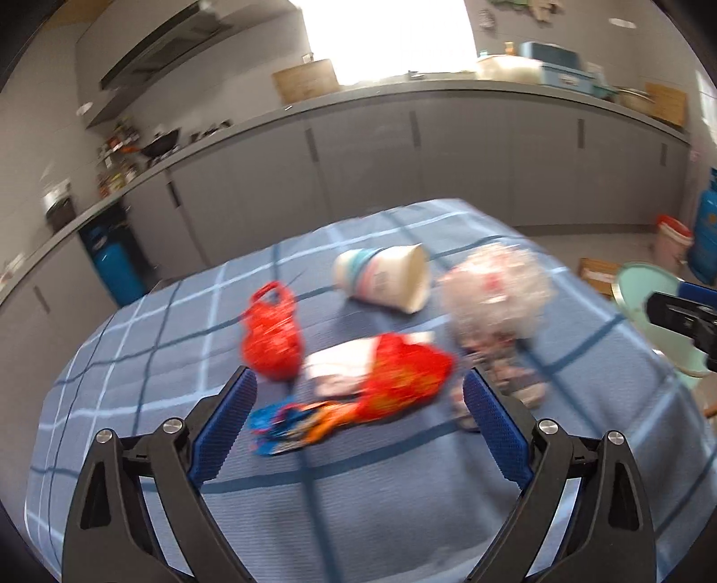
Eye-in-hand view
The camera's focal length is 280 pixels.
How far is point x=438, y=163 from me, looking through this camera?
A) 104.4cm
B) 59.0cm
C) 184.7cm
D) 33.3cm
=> A) 104.4cm
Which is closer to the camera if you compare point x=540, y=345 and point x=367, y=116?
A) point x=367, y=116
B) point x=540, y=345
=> B) point x=540, y=345
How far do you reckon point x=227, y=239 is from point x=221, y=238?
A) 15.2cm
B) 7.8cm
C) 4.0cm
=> C) 4.0cm
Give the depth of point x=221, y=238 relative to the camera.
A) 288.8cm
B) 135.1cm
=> B) 135.1cm
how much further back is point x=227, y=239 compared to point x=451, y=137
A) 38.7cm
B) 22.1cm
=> A) 38.7cm
